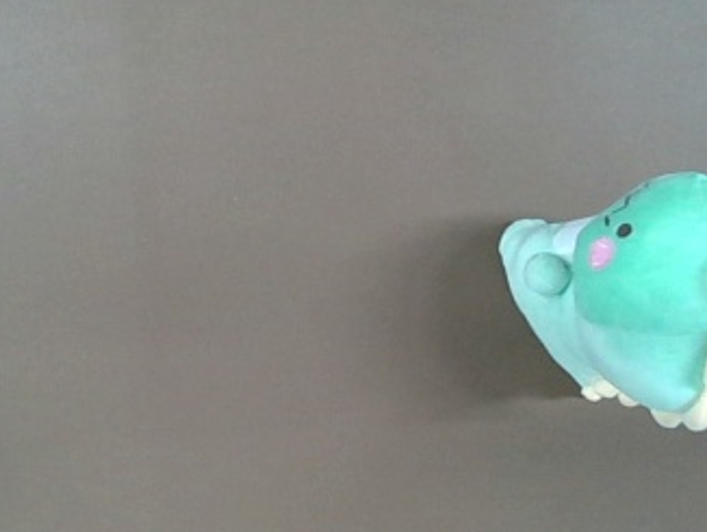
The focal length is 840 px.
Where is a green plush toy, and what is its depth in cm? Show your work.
Location: (658, 296)
Endpoints: (623, 198), (695, 428)
Size in the image = sqrt((695 - 623)**2 + (428 - 198)**2) = 241 px
True size ~ 12.4 cm
Depth = focal length * true size / size in the image = 840 * 12.4 / 241 = 43.2 cm
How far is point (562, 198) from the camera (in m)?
0.58
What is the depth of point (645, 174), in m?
0.58
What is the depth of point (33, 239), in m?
0.58
